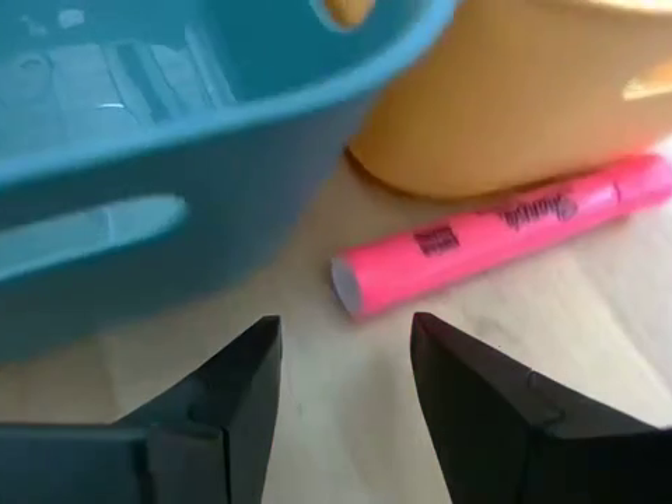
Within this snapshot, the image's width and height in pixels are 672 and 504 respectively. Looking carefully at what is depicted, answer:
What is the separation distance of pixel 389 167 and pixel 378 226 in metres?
0.021

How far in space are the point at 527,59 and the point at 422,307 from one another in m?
0.071

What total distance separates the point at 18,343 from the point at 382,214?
0.341ft

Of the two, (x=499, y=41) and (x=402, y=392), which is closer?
(x=499, y=41)

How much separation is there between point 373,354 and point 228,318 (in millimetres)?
40

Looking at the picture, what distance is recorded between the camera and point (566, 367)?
0.136 metres

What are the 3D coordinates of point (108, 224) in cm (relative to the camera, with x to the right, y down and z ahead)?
(-6.3, -0.8, 12.1)

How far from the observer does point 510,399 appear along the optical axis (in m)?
0.066

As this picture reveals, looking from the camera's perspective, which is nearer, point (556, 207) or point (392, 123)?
point (392, 123)

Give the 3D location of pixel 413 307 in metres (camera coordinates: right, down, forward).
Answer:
(0.022, 0.016, 0.134)

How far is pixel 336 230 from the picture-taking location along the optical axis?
13.9 centimetres

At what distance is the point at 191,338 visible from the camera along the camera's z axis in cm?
11.6

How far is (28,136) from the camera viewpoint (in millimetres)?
129

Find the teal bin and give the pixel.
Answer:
(60, 156)

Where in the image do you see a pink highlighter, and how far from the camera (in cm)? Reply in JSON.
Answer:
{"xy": [506, 233], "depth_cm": 13.0}

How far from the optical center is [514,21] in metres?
0.078

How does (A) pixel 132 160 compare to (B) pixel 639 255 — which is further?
(B) pixel 639 255

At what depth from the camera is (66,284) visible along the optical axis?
0.077m

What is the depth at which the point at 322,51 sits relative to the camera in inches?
4.07
